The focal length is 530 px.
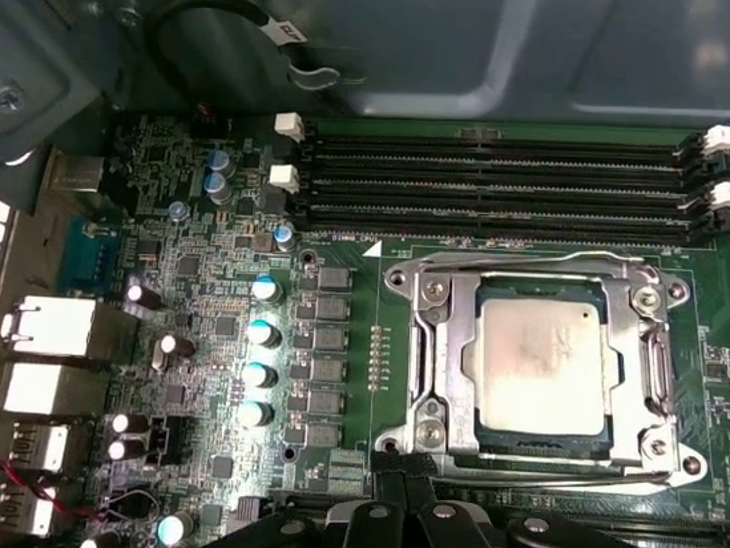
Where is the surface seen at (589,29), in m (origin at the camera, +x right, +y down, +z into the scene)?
(0.066, -0.071, 0.151)

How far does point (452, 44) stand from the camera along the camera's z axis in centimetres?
16.7

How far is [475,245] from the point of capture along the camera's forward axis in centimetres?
18.4

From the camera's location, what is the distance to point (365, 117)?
0.664 ft

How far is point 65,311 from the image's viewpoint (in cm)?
15.6

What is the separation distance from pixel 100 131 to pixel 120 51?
0.048 meters

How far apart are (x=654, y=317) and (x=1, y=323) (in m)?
0.202

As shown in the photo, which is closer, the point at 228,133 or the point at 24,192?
the point at 24,192

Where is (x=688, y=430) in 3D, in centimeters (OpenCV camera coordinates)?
(10.3, 5.0, 16.5)

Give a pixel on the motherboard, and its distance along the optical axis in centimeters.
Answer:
(212, 383), 17.8 centimeters

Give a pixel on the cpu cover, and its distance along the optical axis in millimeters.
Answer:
[431, 343], 172 millimeters

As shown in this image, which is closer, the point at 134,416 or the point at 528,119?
the point at 134,416

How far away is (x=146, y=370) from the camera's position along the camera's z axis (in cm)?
18.0

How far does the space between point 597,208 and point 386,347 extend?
0.290ft

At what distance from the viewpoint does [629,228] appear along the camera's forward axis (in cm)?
17.9

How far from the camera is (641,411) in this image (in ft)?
0.527

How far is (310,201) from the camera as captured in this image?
7.36 inches

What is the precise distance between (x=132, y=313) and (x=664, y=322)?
0.180m
